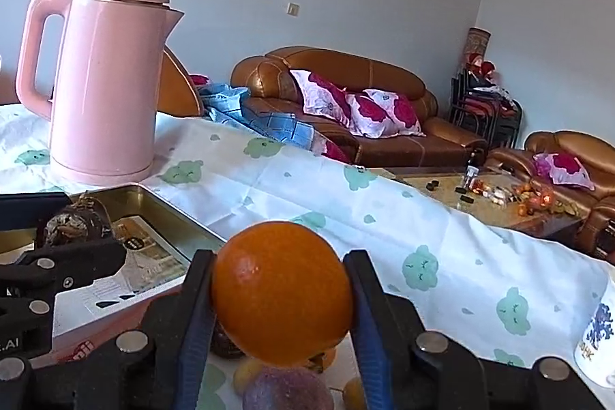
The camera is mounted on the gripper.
Sliding the orange @ x=281, y=291 away from the pink kettle? Push it right or left, as the camera sees it? Answer in JSON. Answer: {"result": "right"}
Which vertical edge of the picture, left or right, is nearest to the pink kettle? Answer in JSON. Answer: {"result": "left"}
Which would a lidar pulse from the camera bounce back from sooner: the orange @ x=281, y=291 or the pink kettle? Answer in JSON. Answer: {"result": "the orange"}
